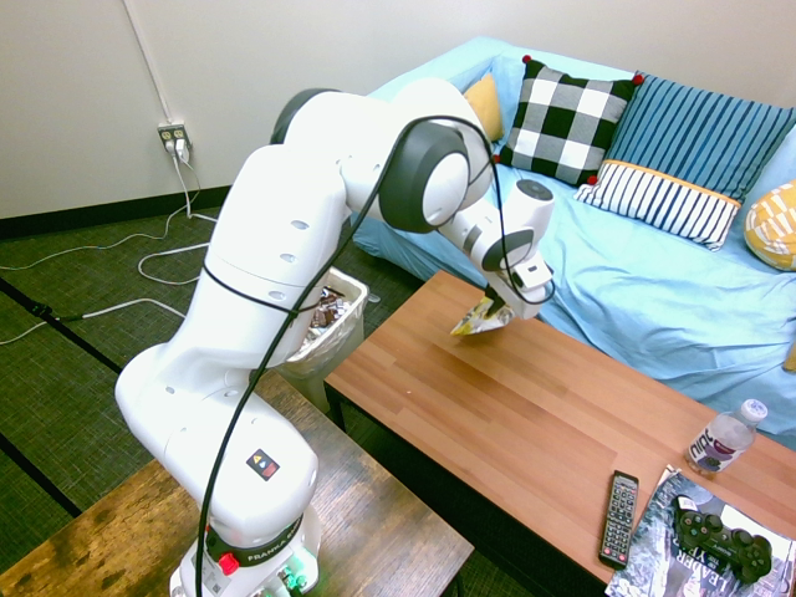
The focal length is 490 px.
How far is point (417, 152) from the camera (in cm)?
41.6
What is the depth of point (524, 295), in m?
0.91
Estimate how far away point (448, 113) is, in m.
0.51
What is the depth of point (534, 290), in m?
0.91
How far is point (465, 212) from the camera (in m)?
0.82
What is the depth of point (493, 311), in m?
1.06
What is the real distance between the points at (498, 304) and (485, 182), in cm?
46.4
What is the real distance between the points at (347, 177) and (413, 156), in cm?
7.1
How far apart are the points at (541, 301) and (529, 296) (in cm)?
4.1
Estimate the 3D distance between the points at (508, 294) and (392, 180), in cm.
59.9
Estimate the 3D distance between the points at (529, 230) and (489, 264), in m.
0.09
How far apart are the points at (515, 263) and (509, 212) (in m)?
0.09
